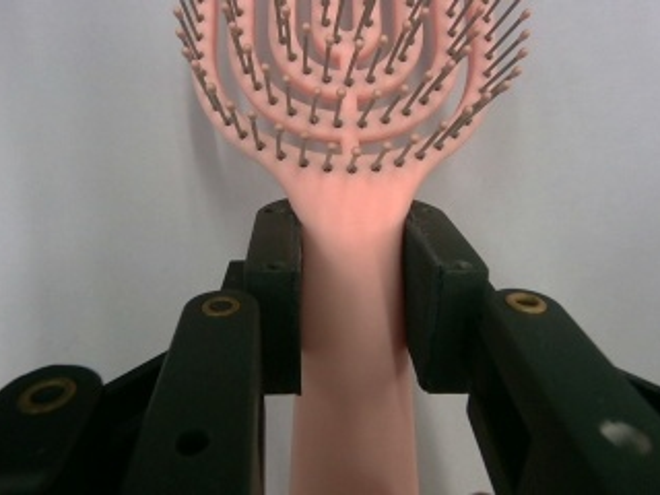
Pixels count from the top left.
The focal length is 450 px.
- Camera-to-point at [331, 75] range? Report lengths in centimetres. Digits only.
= 9.8
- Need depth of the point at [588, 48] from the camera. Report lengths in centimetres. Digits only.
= 14.0
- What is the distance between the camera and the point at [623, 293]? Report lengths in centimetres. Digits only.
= 12.7
